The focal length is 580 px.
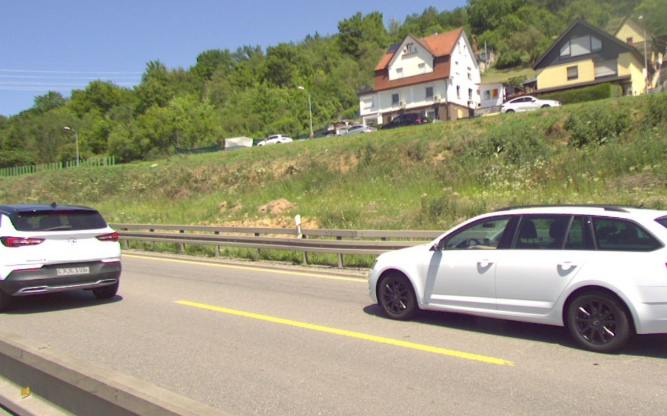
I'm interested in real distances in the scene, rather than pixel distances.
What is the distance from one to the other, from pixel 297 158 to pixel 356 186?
1197cm

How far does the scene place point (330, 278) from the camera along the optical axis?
1212 cm

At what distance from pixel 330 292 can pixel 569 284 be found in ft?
17.1

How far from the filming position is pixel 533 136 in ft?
105

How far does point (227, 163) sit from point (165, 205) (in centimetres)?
702

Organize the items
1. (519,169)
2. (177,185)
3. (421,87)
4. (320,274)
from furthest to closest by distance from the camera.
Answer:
1. (421,87)
2. (177,185)
3. (519,169)
4. (320,274)

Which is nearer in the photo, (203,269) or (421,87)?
(203,269)

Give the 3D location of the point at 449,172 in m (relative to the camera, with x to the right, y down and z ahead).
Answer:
(6.86, -2.02, 33.55)

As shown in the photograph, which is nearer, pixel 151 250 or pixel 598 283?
pixel 598 283

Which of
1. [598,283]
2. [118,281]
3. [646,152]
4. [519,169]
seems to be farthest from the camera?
[519,169]

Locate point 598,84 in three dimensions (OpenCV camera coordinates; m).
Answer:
(25.56, -11.63, 53.65)

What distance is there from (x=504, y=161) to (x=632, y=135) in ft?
24.2

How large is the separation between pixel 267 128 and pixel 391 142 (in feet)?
132

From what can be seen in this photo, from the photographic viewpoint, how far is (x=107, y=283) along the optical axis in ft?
26.4

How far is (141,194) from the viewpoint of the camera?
5475 cm

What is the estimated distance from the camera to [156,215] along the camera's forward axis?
1881 inches

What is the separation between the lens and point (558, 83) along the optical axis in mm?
56001

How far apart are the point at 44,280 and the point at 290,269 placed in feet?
21.5

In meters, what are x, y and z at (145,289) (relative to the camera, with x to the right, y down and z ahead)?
(-2.60, 1.11, 8.39)

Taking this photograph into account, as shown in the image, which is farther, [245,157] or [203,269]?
[245,157]

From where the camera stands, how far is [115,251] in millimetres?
8125

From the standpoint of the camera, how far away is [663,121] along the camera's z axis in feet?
88.3

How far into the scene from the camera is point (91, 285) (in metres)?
7.88
